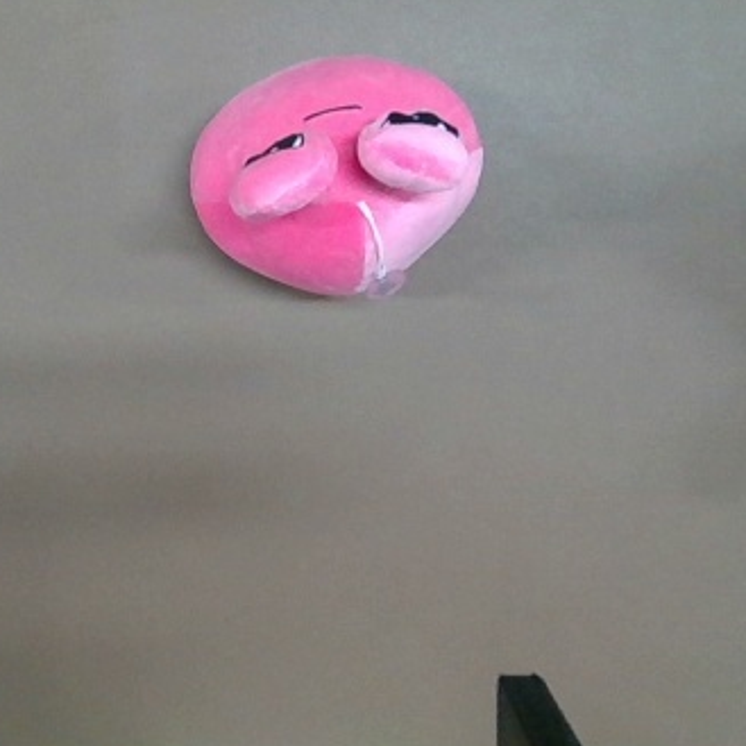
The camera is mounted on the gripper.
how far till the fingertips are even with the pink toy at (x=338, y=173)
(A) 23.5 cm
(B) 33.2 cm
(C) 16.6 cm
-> B
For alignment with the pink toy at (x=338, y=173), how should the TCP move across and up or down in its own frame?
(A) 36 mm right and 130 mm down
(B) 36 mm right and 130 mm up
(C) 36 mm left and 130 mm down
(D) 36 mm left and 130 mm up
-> B
